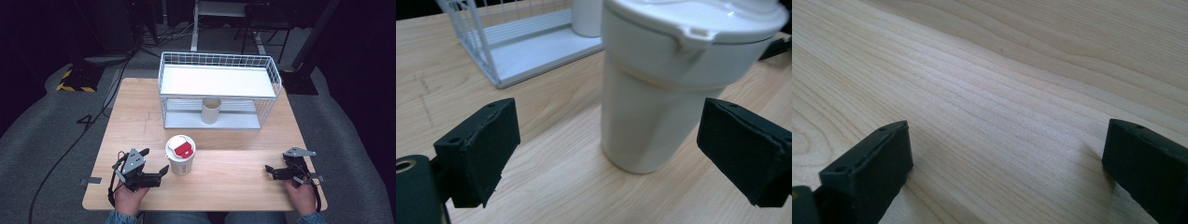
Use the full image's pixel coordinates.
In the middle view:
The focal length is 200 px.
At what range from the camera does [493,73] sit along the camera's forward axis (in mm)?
235

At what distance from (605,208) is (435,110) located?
8.20 inches

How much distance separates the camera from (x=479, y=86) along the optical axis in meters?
0.255

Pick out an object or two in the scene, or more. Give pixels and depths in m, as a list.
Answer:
- cup [666,93]: 0.118 m

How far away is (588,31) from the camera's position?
1.064 ft

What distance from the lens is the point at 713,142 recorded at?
0.079 meters

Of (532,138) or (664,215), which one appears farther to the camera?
(532,138)

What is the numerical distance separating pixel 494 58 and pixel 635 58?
232 millimetres

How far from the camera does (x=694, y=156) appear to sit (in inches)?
8.13

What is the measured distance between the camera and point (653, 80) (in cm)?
11.2

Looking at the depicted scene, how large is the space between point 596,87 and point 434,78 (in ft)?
0.685

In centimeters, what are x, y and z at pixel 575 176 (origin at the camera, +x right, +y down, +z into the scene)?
(-1.6, 5.8, 18.2)

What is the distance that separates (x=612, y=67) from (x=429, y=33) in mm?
368

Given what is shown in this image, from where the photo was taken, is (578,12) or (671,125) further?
(578,12)

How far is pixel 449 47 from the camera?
0.314m

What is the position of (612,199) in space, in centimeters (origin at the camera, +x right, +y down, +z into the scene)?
(1.6, 7.4, 17.0)

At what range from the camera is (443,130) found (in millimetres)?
203

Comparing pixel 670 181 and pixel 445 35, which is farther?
pixel 445 35
